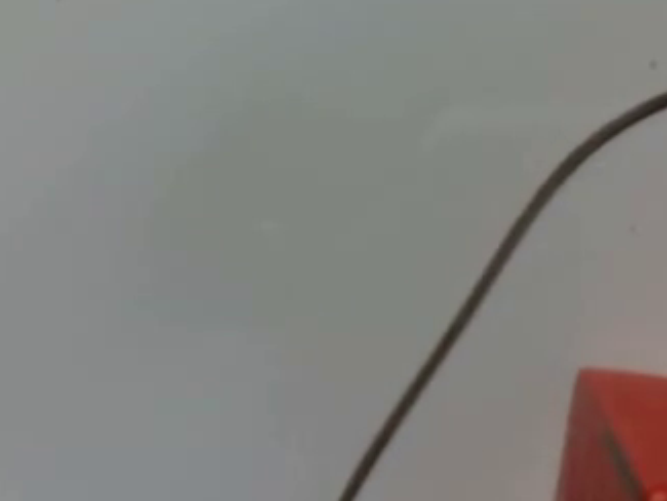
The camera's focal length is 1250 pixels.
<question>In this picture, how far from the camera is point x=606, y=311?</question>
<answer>13.9cm.</answer>
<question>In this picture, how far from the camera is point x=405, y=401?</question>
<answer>14.1cm.</answer>
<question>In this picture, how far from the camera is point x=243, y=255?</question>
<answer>14.2cm.</answer>
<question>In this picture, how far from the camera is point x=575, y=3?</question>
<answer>13.7cm.</answer>
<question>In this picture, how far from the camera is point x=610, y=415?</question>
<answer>11.5cm.</answer>
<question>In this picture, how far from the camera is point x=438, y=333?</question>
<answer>14.1cm.</answer>
